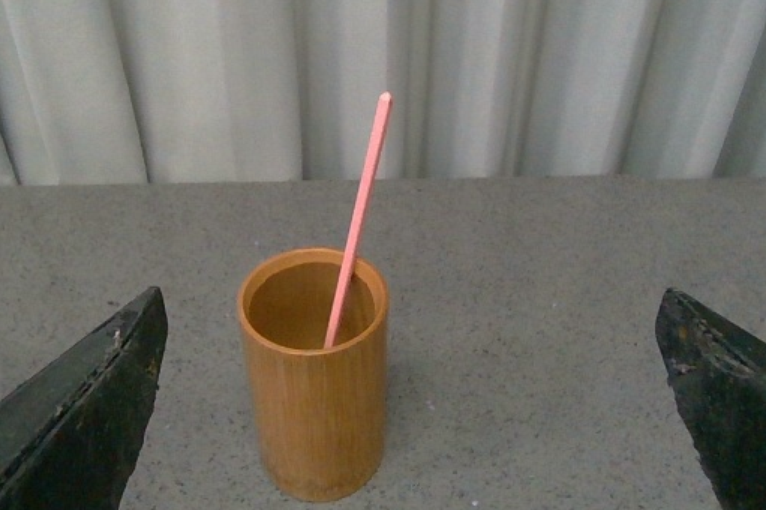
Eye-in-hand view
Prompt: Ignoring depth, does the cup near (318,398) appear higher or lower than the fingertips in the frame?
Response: Lower.

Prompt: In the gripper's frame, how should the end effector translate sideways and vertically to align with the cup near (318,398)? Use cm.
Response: 2.5 centimeters left, then 18.0 centimeters down.

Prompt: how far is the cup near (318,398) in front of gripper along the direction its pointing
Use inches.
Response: 4.9 inches.

